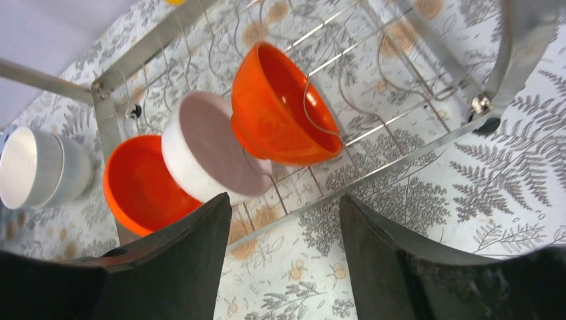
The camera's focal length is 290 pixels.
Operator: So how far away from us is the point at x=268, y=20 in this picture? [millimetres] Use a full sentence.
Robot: The point at x=268, y=20 lies at roughly 375 millimeters from the camera.
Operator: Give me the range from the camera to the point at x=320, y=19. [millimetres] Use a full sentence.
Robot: From the viewpoint of this photo, the point at x=320, y=19 is 343 millimeters away.
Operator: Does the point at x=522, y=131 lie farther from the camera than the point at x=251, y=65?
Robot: Yes.
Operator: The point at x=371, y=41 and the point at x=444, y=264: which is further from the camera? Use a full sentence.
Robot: Between the point at x=371, y=41 and the point at x=444, y=264, the more distant from the lens is the point at x=371, y=41.
